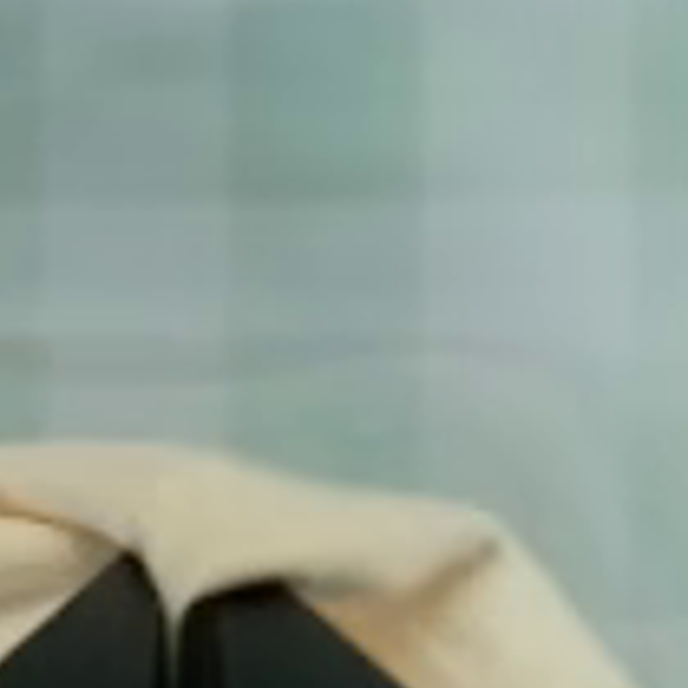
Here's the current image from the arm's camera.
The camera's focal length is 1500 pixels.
The distance from the camera to the spot at column 606, row 357 is 302 mm.
The z-distance from the camera to the spot at column 245, row 36 is 309 mm.
A string stretched from the spot at column 671, row 402 to the spot at column 245, row 36 would measure 112 mm.
Relative to the camera, the spot at column 671, row 402 sits at a depth of 301 mm.
